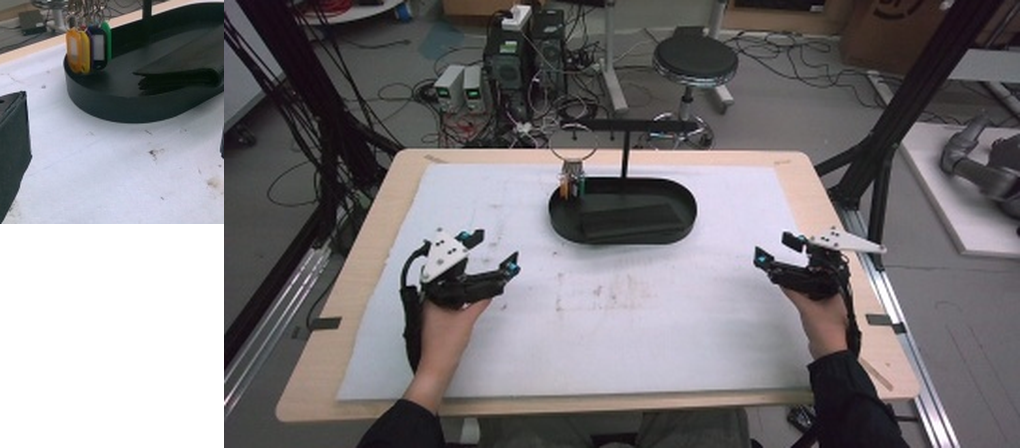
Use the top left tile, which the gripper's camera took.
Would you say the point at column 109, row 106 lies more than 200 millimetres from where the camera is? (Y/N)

Y

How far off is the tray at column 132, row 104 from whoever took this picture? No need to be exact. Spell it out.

Two hundred fifty-four millimetres

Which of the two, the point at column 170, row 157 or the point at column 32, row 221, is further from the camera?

The point at column 170, row 157

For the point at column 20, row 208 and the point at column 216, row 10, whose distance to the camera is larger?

The point at column 216, row 10

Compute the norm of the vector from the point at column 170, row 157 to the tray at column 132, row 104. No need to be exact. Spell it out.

Fifty-six millimetres

